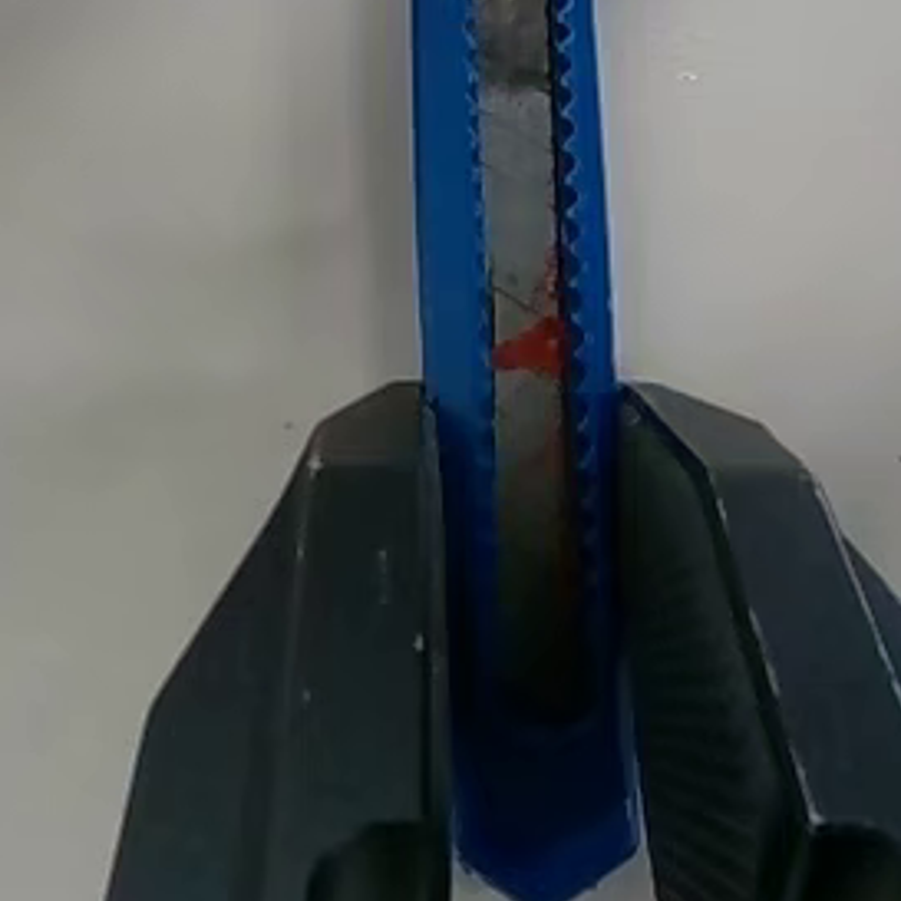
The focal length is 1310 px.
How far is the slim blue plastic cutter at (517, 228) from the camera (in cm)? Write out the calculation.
True size ≈ 1.4 cm
Opposite edges: (419, 233), (607, 225)
Apparent size = √((607 - 419)² + (233 - 225)²) = 188 px
Depth = focal length × true size / apparent size = 1310 × 1.4 / 188 = 9.8 cm
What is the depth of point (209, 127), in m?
0.11
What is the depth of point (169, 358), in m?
0.10
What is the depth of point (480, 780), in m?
0.09
